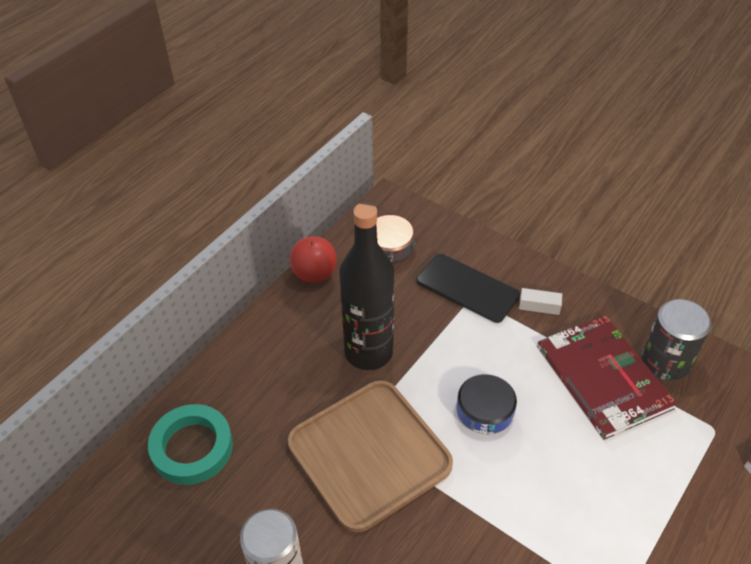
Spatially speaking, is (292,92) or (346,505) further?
(292,92)

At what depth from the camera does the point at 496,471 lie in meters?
1.14

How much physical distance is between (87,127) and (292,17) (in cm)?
92.4

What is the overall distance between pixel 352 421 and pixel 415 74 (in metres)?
1.89

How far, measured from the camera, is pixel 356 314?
1.16 m

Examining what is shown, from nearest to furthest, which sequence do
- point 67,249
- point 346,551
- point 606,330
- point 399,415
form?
point 346,551 < point 399,415 < point 606,330 < point 67,249

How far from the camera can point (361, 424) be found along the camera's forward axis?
3.905 ft

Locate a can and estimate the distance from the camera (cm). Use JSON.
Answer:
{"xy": [486, 403], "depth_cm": 117.3}

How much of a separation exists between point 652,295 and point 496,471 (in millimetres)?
1203

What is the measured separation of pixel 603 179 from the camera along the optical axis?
2478 mm

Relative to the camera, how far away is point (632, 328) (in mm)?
1304

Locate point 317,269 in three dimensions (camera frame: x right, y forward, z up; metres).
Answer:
(-0.094, 1.326, 0.020)

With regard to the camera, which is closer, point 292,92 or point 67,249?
point 67,249

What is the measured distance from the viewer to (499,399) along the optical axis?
1.18 meters

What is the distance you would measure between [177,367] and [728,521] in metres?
0.83

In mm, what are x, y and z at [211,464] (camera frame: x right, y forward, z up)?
(-224, 1129, -249)

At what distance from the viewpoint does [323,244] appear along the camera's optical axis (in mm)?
1337

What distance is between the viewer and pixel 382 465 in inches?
45.14
